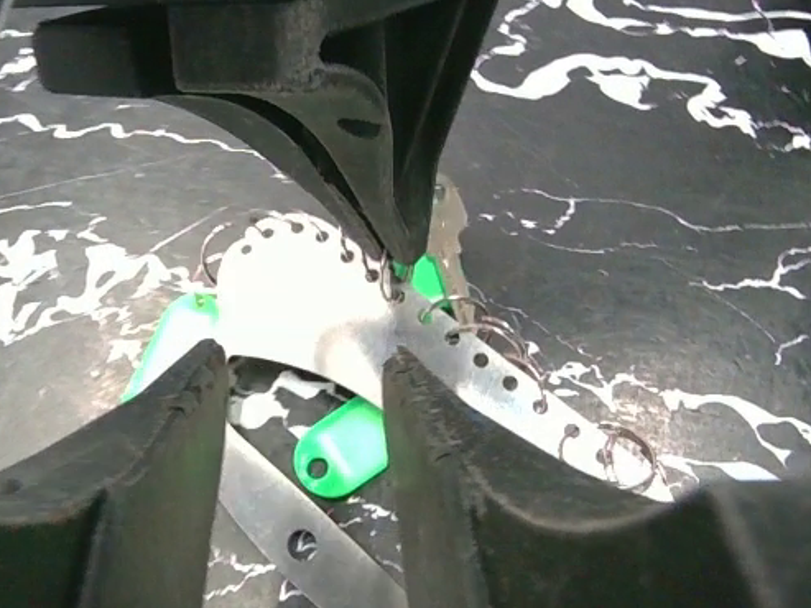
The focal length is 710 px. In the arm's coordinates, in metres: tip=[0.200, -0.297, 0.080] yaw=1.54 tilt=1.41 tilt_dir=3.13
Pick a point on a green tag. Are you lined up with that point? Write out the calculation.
Green tag: at (339, 452)
Spot straight below the gripper: (331, 438)
Gap right in the picture: about 0.002 m
Gap up in the picture: about -0.003 m
Picture right, in the arm's axes = (cos(yaw), sin(yaw)) = (cos(1.54), sin(1.54)) = (0.031, 1.000)
Picture up, in the arm's axes = (-sin(yaw), cos(yaw)) = (-1.000, 0.031)
Move = gap right * picture right + gap up * picture up = 0.002 * (0.031, 1.000) + (-0.003) * (-1.000, 0.031) = (0.003, 0.002) m
New position = tip + move = (0.200, -0.297) + (0.003, 0.002) = (0.203, -0.295) m
Distance to move = sqrt(0.003^2 + 0.002^2) = 0.004 m
Lined up (within 0.02 m)? 0.004 < 0.02, so yes
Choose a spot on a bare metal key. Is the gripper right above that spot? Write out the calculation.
Bare metal key: at (451, 214)
Spot straight below the gripper: (331, 438)
Gap right in the picture: about 0.040 m
Gap up in the picture: about 0.071 m
Picture right, in the arm's axes = (cos(yaw), sin(yaw)) = (cos(1.54), sin(1.54)) = (0.031, 1.000)
Picture up, in the arm's axes = (-sin(yaw), cos(yaw)) = (-1.000, 0.031)
Move = gap right * picture right + gap up * picture up = 0.040 * (0.031, 1.000) + 0.071 * (-1.000, 0.031) = (-0.070, 0.042) m
New position = tip + move = (0.200, -0.297) + (-0.070, 0.042) = (0.130, -0.255) m
Distance to move = sqrt((-0.070)^2 + 0.042^2) = 0.082 m
Lined up (within 0.02 m)? 0.082 >= 0.02, so no
